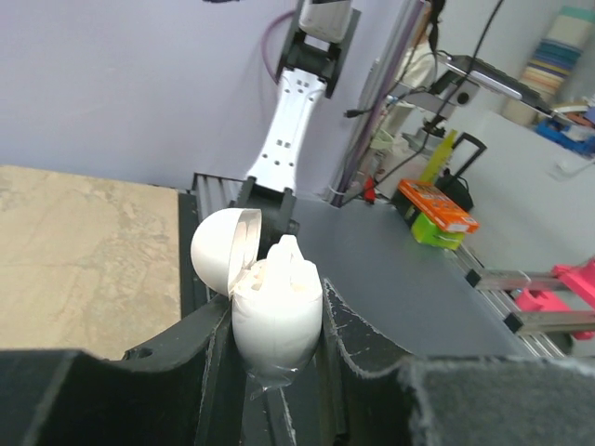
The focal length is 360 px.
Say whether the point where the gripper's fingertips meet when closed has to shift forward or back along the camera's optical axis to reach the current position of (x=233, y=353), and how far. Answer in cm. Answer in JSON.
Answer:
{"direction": "back", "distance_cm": 5.1}

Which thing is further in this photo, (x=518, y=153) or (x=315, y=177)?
(x=518, y=153)

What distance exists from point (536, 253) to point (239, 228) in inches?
95.67

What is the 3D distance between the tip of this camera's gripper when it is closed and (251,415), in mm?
273

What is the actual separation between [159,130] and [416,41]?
1.616ft

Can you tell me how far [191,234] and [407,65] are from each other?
0.49m

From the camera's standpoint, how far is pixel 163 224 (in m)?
0.57

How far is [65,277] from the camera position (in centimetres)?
42.5

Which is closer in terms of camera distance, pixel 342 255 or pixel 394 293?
pixel 394 293

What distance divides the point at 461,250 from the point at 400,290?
0.901 ft

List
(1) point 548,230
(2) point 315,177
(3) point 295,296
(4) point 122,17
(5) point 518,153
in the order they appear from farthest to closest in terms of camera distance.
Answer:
1. (5) point 518,153
2. (1) point 548,230
3. (2) point 315,177
4. (4) point 122,17
5. (3) point 295,296

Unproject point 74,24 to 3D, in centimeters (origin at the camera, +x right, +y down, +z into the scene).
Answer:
(-33.2, -29.3, 52.1)

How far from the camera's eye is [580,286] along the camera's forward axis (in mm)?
772

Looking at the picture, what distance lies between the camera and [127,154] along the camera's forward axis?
652 mm

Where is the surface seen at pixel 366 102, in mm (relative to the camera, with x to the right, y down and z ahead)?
(122, -238, 699)

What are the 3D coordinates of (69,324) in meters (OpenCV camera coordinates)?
(-0.246, 0.104, 0.377)

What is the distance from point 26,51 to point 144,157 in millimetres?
221

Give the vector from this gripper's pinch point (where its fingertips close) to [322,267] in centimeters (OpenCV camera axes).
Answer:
(3.9, 4.4, 45.2)

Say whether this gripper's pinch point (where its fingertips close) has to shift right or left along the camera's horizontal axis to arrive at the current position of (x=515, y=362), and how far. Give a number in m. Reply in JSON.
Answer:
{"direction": "right", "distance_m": 0.028}

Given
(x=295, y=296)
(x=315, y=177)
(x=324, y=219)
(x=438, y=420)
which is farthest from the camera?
(x=315, y=177)

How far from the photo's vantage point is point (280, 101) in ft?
1.56

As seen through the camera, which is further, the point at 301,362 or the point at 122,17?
the point at 122,17

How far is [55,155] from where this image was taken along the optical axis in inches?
24.12

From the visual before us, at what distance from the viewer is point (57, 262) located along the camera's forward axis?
17.26 inches

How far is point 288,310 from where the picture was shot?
8.7 centimetres

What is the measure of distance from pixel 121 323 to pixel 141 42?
428 millimetres

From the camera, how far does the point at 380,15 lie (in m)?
0.63
